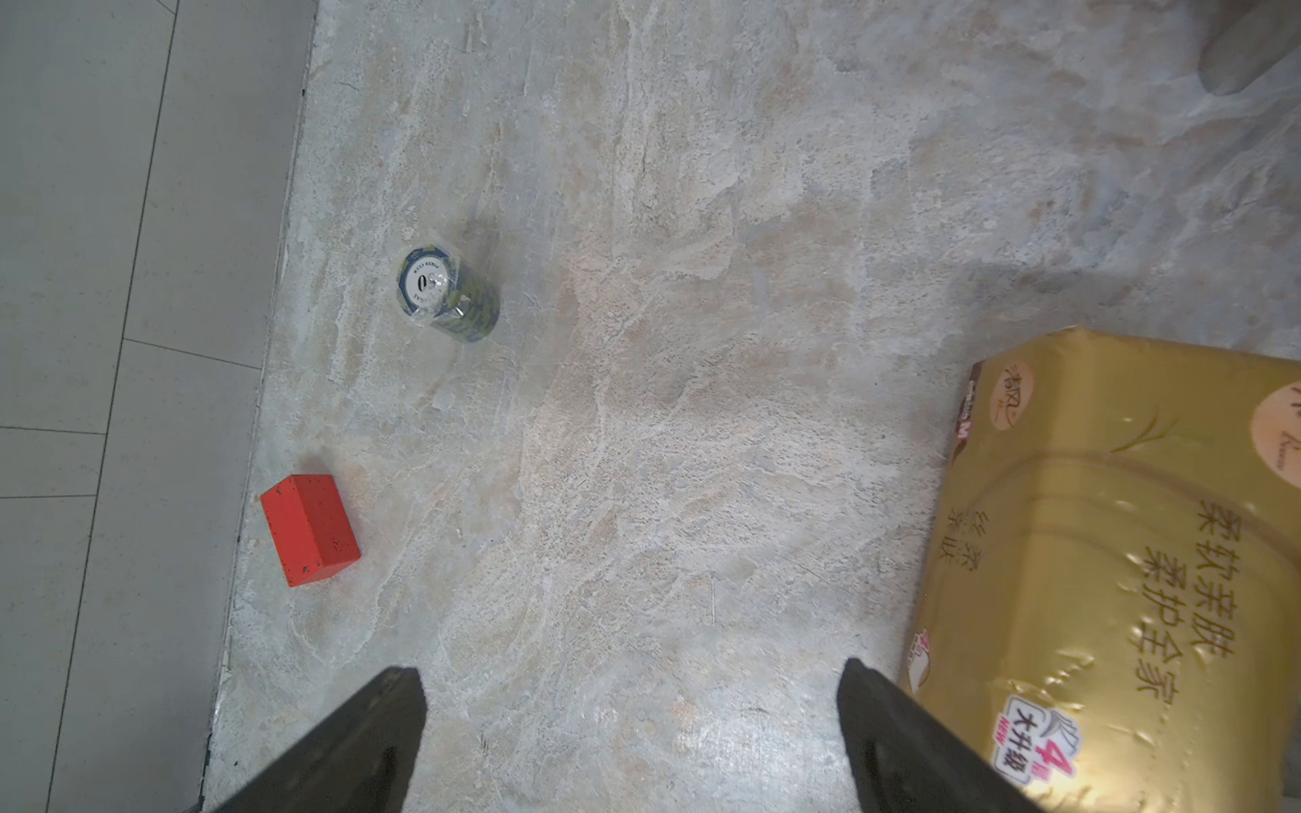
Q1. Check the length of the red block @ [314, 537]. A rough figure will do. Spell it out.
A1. six centimetres

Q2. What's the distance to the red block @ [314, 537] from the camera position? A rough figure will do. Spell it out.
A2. twenty-seven centimetres

